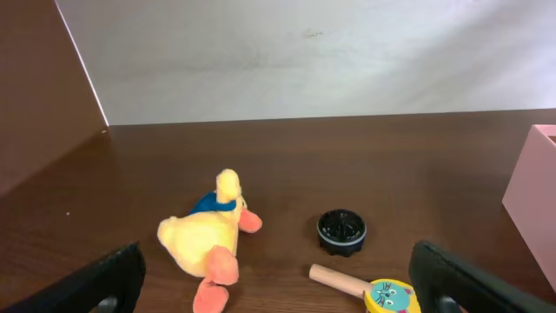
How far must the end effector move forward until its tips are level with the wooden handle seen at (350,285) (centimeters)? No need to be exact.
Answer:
11 cm from the fingertips.
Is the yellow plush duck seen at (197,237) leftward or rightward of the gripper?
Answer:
I'm going with left.
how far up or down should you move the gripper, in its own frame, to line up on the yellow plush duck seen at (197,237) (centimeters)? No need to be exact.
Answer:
Shift 11 cm down.
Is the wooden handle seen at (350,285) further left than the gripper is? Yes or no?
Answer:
No
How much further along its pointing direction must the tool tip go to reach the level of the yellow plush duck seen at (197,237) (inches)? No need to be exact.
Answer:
Close to 5 in.
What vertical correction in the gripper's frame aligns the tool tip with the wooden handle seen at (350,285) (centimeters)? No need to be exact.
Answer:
Go 14 cm down.
